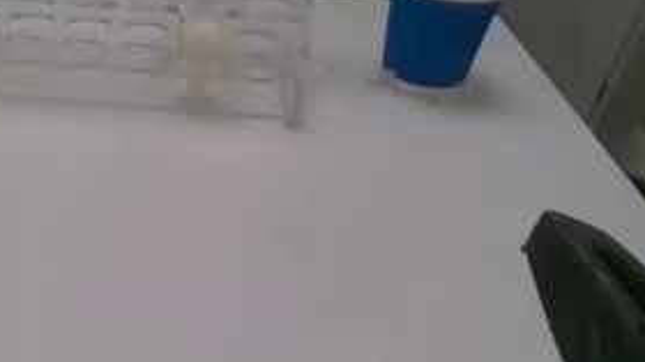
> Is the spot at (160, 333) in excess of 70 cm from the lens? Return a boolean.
false
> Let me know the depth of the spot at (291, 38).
roughly 46.9 cm
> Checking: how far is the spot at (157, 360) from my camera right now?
roughly 29.1 cm
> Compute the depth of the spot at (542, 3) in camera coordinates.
roughly 162.7 cm
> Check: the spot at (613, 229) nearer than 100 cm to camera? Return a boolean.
true
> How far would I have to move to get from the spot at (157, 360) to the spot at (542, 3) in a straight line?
roughly 148.2 cm
